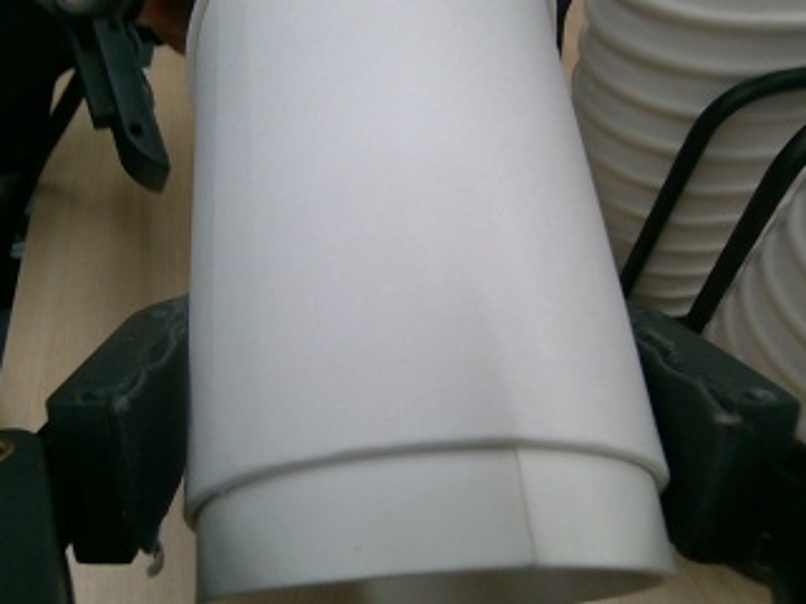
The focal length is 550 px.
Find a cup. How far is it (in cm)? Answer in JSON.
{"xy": [381, 227], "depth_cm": 6.8}
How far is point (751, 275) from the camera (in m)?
0.158
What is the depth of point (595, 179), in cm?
21.0
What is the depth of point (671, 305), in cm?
23.2
